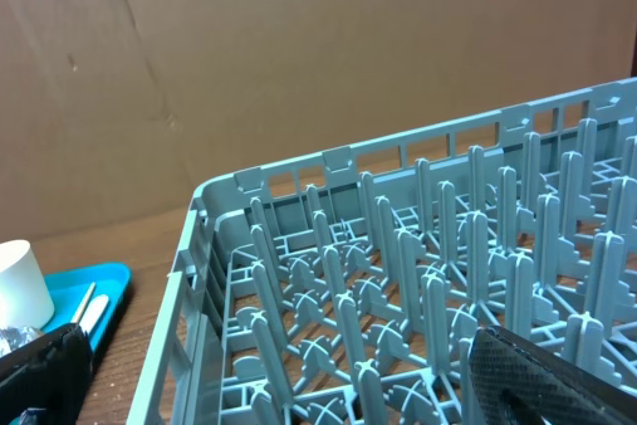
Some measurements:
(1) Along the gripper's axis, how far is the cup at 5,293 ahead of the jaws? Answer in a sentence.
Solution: The approach depth from the fingertips to the cup at 5,293 is about 0.250 meters.
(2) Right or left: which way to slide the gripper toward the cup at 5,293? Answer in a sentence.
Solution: With respect to the fingers, the cup at 5,293 is located on the left.
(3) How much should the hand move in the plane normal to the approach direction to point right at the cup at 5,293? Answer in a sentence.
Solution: To line the gripper up with the cup at 5,293 in its own frame, it should move 0.273 meters left and 0.182 meters down.
